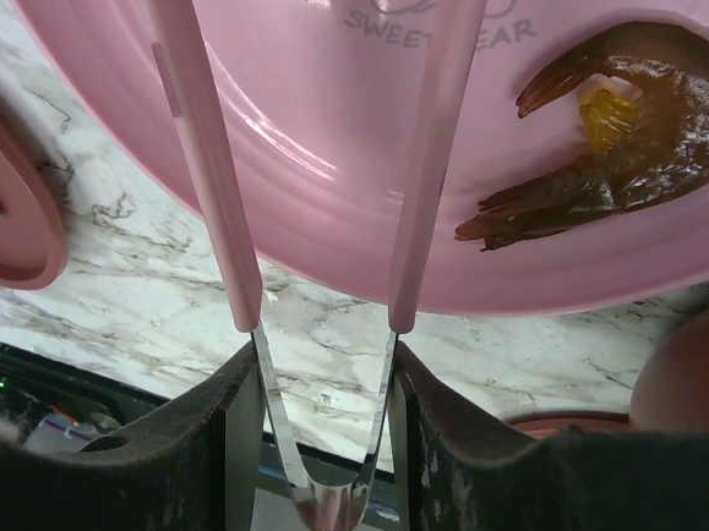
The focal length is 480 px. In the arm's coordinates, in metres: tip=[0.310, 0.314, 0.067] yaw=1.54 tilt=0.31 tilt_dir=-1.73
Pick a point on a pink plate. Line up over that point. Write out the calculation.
Pink plate: at (317, 69)
Spot straight below the gripper: (352, 299)
Error right in the picture ~ -0.016 m
Error up in the picture ~ 0.066 m
Picture right, in the arm's axes = (cos(yaw), sin(yaw)) = (cos(1.54), sin(1.54)) = (0.031, 1.000)
Picture up, in the arm's axes = (-sin(yaw), cos(yaw)) = (-1.000, 0.031)
Move = error right * picture right + error up * picture up = -0.016 * (0.031, 1.000) + 0.066 * (-1.000, 0.031) = (-0.066, -0.014) m
New position = tip + move = (0.310, 0.314) + (-0.066, -0.014) = (0.244, 0.300) m
Distance to move = sqrt((-0.066)**2 + (-0.014)**2) = 0.067 m
Lined up before moving (within 0.02 m)? 0.067 >= 0.02, so no
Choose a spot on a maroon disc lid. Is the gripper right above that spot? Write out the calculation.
Maroon disc lid: at (10, 244)
Spot straight below the gripper: (352, 299)
Error right in the picture ~ -0.189 m
Error up in the picture ~ -0.038 m (as if seen from straight overhead; perspective puts the point's pixel above the landing spot)
Picture right, in the arm's axes = (cos(yaw), sin(yaw)) = (cos(1.54), sin(1.54)) = (0.031, 1.000)
Picture up, in the arm's axes = (-sin(yaw), cos(yaw)) = (-1.000, 0.031)
Move = error right * picture right + error up * picture up = -0.189 * (0.031, 1.000) + (-0.038) * (-1.000, 0.031) = (0.032, -0.190) m
New position = tip + move = (0.310, 0.314) + (0.032, -0.190) = (0.342, 0.124) m
Distance to move = sqrt(0.032**2 + (-0.190)**2) = 0.193 m
Lined up (within 0.02 m)? 0.193 >= 0.02, so no
